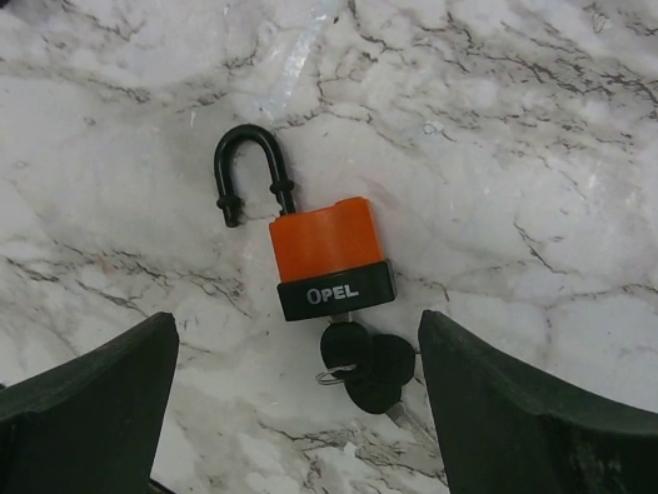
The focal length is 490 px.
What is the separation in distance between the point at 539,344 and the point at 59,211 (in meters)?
0.226

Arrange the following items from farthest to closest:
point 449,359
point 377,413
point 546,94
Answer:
point 377,413, point 546,94, point 449,359

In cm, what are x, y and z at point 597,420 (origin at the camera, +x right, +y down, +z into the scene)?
(3.7, 2.4, 6.7)

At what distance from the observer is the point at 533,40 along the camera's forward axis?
187 millimetres

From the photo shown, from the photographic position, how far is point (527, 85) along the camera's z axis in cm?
19.0

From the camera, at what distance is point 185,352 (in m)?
0.232

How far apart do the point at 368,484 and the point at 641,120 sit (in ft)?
0.622

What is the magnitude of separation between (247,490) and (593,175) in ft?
0.689

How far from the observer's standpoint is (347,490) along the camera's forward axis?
8.95 inches

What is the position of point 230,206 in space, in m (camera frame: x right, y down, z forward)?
(-0.042, -0.017, 0.211)

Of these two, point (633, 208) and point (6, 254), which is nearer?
point (633, 208)

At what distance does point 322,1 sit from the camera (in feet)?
0.650

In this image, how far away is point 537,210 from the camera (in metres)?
0.195

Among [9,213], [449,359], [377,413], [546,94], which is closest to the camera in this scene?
[449,359]

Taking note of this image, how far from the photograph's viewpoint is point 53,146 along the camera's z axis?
22.8 centimetres

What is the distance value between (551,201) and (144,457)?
0.168 meters

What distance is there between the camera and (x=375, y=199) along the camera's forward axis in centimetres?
20.6

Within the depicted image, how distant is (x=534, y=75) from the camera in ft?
0.619

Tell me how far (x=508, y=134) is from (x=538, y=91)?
1.9 centimetres

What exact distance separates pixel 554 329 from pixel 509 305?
0.067 feet

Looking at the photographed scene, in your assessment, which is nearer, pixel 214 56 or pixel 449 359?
pixel 449 359

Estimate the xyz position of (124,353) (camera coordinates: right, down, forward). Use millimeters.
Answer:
(-46, 24, 109)
